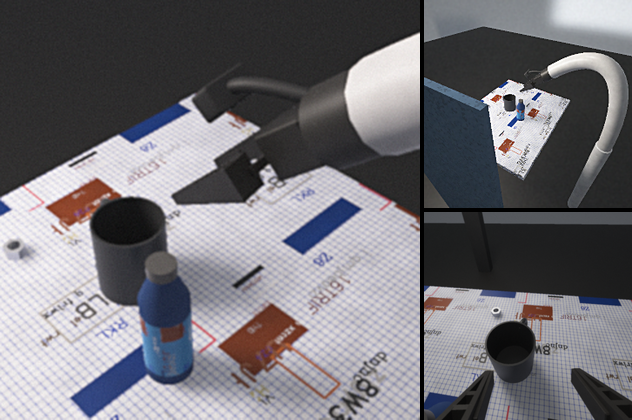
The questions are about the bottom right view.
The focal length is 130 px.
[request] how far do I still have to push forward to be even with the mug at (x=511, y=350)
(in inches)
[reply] 7.6 in
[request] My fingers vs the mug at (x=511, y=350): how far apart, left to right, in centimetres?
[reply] left by 2.8 cm
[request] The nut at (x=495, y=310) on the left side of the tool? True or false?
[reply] true
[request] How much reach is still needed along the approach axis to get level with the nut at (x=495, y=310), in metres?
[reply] 0.290 m
